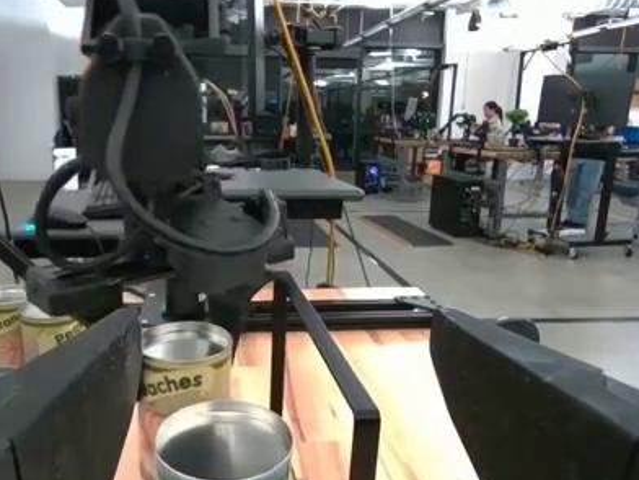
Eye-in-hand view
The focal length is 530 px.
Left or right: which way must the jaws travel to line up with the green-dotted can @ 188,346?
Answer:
left
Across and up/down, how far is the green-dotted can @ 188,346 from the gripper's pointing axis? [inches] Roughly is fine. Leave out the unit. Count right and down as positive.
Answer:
[-2, 5]
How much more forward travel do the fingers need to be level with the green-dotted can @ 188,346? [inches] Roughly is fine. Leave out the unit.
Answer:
8
